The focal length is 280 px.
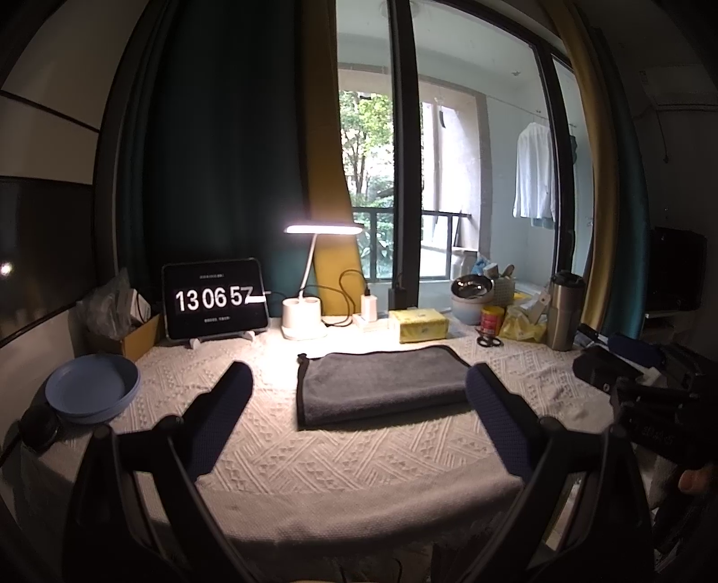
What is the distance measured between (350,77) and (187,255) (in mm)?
2282

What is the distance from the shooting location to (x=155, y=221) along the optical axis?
0.546 metres

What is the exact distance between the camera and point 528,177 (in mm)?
1691

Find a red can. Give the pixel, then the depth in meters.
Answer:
[491, 319], 0.603 meters

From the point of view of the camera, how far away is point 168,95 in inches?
17.62

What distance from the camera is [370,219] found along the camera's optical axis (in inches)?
90.45

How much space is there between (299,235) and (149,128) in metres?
0.518

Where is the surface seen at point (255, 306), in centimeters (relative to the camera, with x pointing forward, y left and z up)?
(62.4, 24.2, -4.1)

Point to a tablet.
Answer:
(214, 299)

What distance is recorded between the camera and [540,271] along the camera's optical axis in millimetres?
2269

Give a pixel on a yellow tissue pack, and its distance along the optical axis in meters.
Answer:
(418,324), 0.592 meters

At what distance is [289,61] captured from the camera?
0.494 m

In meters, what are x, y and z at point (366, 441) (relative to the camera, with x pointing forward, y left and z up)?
(0.303, -0.012, -0.188)

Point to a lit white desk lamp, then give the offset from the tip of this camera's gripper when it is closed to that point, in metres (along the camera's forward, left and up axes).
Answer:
(301, 317), offset (0.509, 0.130, -0.030)

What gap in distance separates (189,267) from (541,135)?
7.470 feet

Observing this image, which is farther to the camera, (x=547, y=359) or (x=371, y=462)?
(x=547, y=359)

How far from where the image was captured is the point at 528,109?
200.0cm

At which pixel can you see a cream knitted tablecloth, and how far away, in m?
[350,467], 0.261 m

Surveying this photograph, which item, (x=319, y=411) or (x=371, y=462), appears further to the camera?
(x=319, y=411)

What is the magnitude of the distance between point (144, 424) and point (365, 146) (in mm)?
2539

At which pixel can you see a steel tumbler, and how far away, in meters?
(565,311), 0.466 meters

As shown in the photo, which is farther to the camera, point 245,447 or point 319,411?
point 319,411

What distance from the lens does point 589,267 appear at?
0.945 m
